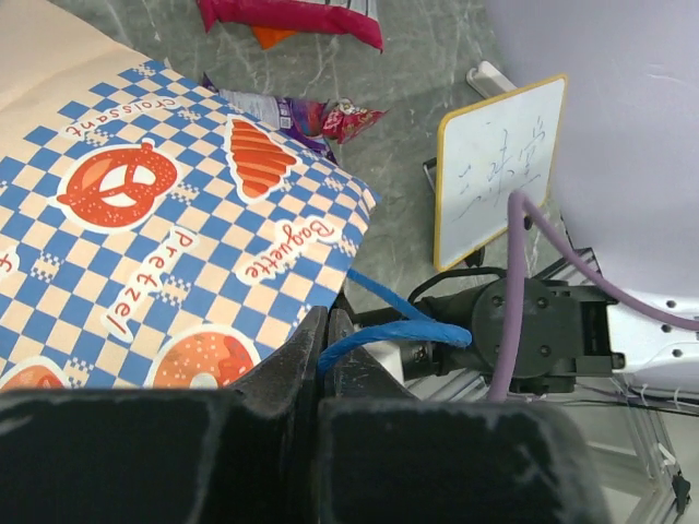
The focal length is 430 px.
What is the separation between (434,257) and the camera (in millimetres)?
572

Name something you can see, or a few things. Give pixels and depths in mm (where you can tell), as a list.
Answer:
- thin blue string handle (404, 328)
- bag (164, 229): 199 mm

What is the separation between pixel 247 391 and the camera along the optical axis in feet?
0.253

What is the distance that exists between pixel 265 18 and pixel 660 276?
0.765 metres

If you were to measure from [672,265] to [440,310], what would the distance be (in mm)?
658

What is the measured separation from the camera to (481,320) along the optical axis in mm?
235

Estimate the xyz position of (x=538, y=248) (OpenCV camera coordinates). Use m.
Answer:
(0.337, -0.029, 0.752)

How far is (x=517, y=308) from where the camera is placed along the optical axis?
23.6cm

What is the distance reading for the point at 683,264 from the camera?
0.716m

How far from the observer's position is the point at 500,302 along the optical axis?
240mm

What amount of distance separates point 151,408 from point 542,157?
0.729 m

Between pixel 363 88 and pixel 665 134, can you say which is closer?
pixel 363 88

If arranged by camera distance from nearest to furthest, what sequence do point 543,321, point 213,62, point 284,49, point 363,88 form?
1. point 543,321
2. point 213,62
3. point 284,49
4. point 363,88

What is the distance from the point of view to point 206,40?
48.6cm

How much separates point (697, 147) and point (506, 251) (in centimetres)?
32.1

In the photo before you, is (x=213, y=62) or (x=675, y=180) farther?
(x=675, y=180)

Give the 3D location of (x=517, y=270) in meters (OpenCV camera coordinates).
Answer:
(0.097, 0.003, 0.244)

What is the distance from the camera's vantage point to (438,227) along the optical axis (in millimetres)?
542
